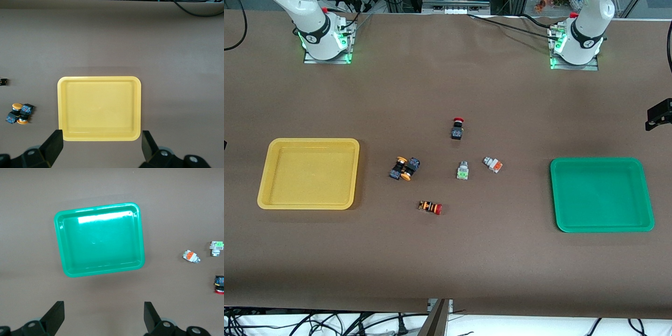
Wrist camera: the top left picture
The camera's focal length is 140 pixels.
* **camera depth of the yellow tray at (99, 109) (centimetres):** 57.4
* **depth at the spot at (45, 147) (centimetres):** 11.3
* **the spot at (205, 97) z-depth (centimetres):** 56.7
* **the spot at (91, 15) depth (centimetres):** 55.1
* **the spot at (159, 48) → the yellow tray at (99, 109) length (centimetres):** 35.3
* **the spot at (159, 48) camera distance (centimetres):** 55.6
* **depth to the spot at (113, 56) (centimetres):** 56.0
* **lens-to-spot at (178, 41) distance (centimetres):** 55.4
